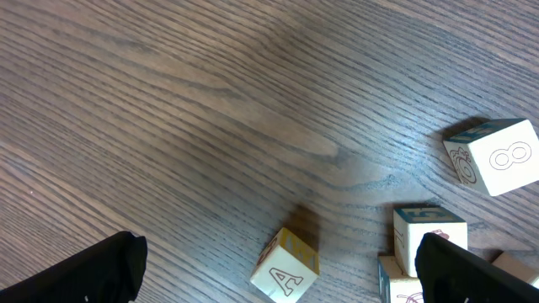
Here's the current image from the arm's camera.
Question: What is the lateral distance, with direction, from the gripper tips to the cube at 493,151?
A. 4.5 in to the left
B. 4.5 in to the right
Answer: B.

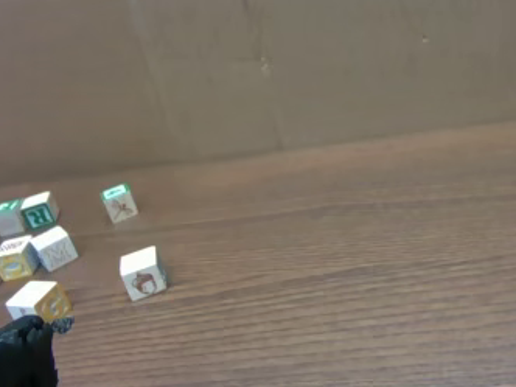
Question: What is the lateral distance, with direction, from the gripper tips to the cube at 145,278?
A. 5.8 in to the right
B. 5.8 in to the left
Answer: B.

